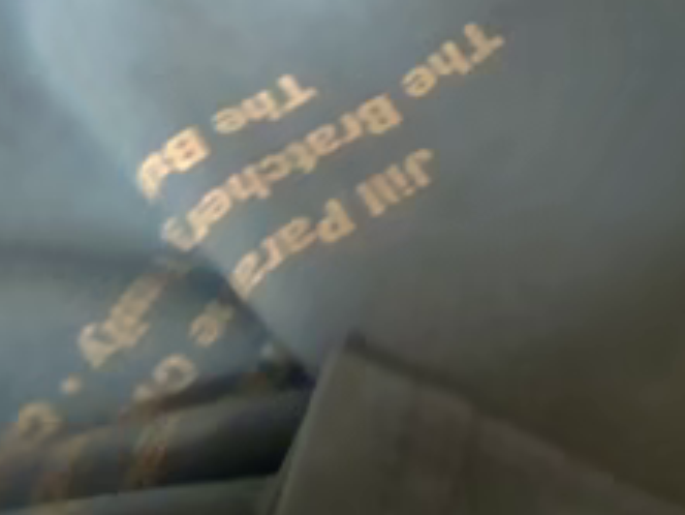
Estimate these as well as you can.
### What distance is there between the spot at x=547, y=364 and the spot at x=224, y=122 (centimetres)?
Roughly 4.7 cm in a straight line.

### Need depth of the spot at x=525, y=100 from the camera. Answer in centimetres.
It's about 11.5 cm away.

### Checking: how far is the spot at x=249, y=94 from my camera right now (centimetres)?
12.0 cm.

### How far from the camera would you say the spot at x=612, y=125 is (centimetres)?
11.3 cm, roughly.

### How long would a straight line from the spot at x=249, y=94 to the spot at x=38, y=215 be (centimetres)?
My estimate is 3.1 cm.

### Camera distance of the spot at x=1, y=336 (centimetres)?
Roughly 12.6 cm.

